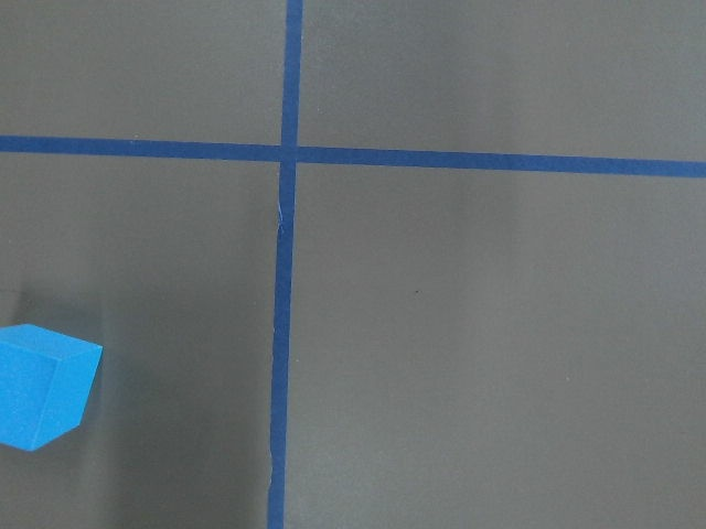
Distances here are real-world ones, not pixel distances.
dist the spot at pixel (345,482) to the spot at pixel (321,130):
9 inches.
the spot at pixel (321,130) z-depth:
13 inches.
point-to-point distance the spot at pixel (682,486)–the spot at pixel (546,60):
11 inches.
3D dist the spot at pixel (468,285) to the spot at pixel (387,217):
3 inches.
